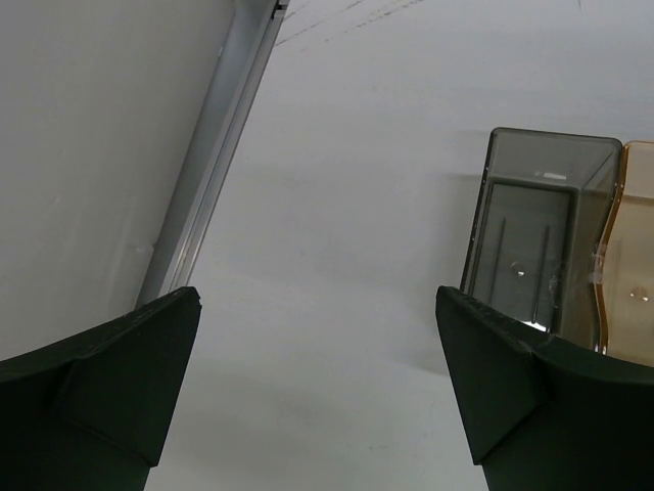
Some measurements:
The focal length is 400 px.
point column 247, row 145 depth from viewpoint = 40.7 cm
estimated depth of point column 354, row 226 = 35.0 cm
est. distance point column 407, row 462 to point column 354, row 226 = 18.8 cm
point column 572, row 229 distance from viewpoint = 30.3 cm
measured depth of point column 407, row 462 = 28.5 cm
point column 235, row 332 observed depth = 34.8 cm
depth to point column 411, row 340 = 31.0 cm
